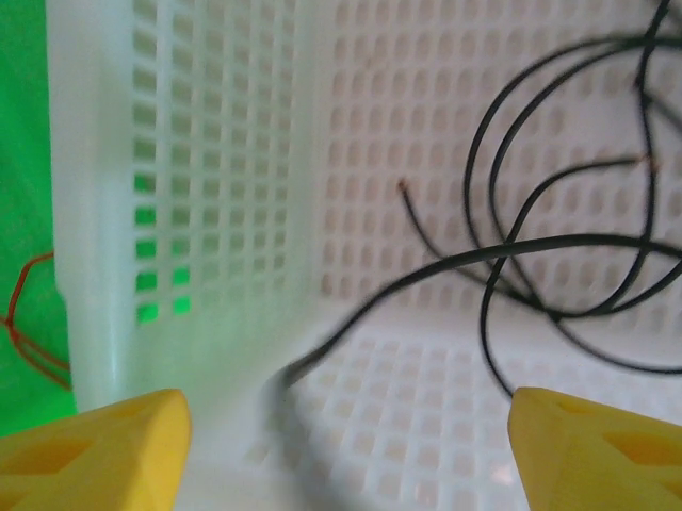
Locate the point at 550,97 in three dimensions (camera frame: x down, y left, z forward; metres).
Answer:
(-0.065, -0.086, 0.171)

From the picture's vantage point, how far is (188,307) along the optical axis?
0.147m

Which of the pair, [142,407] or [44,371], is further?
[44,371]

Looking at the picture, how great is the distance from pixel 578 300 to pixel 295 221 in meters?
0.128

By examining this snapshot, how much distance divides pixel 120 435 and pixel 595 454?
77 millimetres

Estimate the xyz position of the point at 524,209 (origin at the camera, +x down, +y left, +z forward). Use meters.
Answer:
(-0.019, -0.077, 0.176)

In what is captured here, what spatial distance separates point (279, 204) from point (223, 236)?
0.036m

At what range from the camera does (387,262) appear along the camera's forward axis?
0.195 meters

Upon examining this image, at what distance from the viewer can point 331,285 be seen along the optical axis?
203 millimetres

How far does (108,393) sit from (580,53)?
20.9 cm

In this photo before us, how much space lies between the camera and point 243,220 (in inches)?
6.69

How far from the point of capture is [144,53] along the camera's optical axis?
124 mm

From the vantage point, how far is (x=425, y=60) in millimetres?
182

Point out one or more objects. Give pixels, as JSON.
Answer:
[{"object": "black cable", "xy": [534, 265]}]

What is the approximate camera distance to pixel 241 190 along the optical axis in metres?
0.167

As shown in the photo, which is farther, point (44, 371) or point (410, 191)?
point (44, 371)

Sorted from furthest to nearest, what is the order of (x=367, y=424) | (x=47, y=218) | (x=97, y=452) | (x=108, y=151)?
(x=47, y=218), (x=367, y=424), (x=108, y=151), (x=97, y=452)

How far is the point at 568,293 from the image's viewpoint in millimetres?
176
